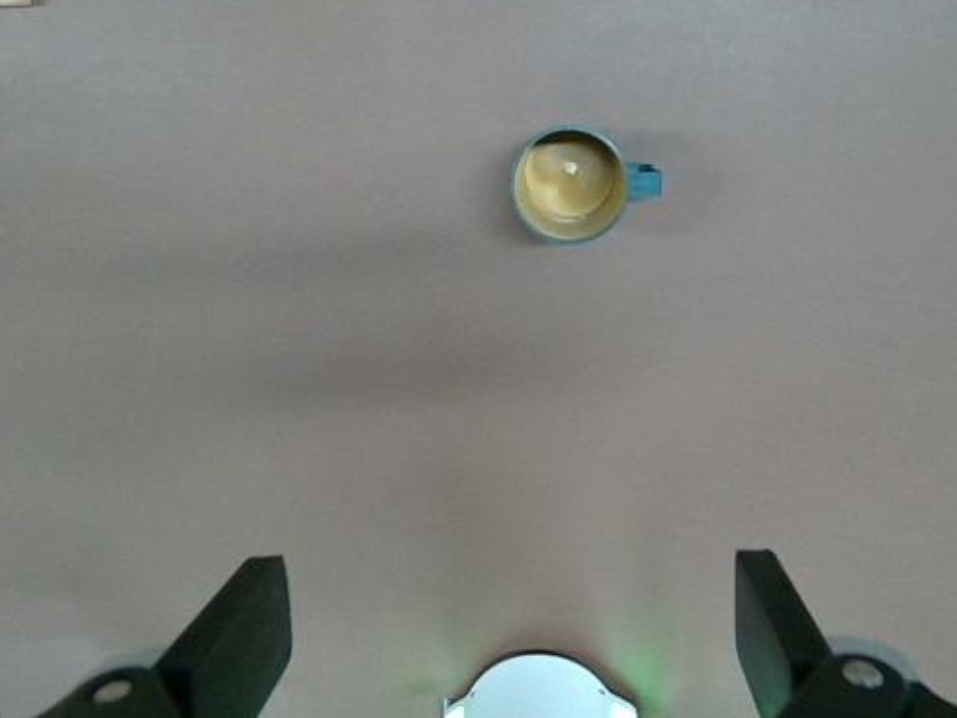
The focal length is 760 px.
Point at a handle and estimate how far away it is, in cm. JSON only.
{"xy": [642, 175], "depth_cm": 58.2}
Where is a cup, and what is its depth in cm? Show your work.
Pixel: (572, 184)
Edges: (520, 219), (619, 151)
Span in pixels = √((619 − 520)² + (219 − 151)²) = 120 px
True span ≈ 9.2 cm
Depth = focal length × true span ÷ span in pixels = 760 × 9.2 ÷ 120 = 58.3 cm
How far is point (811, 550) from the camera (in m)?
0.683
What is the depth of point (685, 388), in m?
0.650
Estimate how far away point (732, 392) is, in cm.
65.0
